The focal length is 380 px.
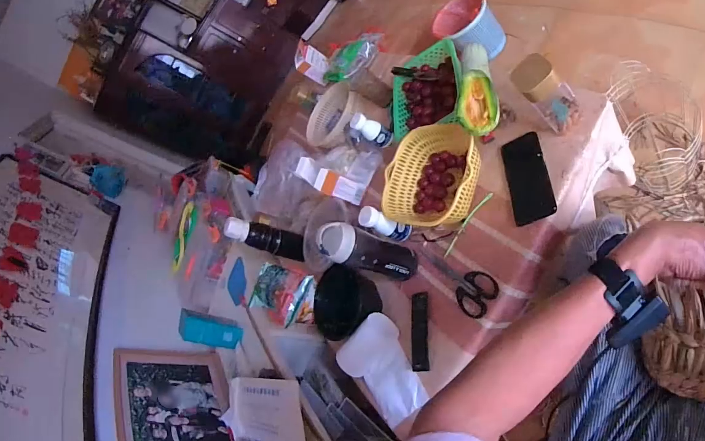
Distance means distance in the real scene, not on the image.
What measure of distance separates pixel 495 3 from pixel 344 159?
3.489 ft

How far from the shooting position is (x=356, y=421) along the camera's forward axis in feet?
2.595

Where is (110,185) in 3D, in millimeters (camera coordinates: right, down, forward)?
(-1515, -182, 1954)

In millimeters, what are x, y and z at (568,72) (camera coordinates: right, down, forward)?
(682, -491, 1015)

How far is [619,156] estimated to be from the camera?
0.544 meters

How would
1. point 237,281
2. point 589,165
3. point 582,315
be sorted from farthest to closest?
point 237,281 > point 589,165 > point 582,315

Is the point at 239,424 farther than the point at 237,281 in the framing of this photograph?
No

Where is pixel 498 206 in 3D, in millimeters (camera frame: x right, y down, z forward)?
(247, -24, 608)

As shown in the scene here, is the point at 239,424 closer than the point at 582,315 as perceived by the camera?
No

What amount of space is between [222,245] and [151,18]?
2.337 m

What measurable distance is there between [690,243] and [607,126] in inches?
14.05

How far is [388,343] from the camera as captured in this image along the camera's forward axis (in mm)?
691

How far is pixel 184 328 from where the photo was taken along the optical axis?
987mm

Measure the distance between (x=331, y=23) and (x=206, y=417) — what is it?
2792 millimetres

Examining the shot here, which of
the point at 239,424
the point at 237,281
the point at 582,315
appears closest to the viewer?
the point at 582,315

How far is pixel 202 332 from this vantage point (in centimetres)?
97.7

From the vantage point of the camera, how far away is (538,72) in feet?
1.519

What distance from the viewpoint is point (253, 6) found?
9.122ft

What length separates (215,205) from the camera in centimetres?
159.2

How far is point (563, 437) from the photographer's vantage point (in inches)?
14.81

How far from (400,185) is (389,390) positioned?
407mm

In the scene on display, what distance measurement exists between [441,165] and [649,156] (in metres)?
0.587

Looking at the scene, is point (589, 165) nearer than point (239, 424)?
Yes
